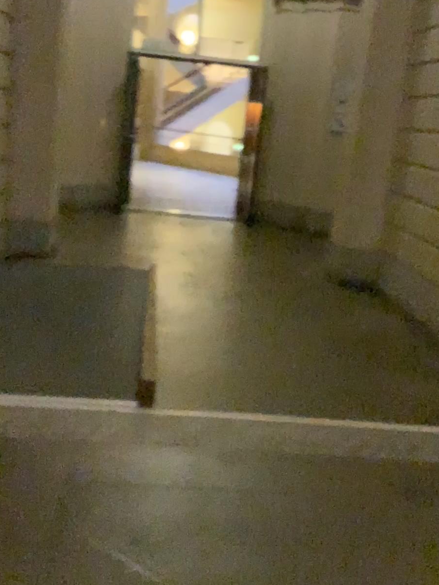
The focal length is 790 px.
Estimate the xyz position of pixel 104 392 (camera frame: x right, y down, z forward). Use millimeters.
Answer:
(-444, 386, 3089)

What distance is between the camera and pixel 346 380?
4570 mm

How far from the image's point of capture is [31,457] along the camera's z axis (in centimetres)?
234

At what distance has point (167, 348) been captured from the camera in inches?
186

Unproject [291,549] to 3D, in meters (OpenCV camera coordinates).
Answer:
(0.18, 0.64, 1.99)

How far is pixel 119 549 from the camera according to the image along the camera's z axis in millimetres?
1915

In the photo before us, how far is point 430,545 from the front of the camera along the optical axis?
2.07 meters

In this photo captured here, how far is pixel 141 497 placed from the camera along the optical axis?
7.11 feet

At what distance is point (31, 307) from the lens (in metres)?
4.34

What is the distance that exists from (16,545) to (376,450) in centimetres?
124

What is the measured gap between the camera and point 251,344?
5004mm

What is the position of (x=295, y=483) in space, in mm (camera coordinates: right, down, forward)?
(224, 561, 2337)

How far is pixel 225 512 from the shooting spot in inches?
84.0
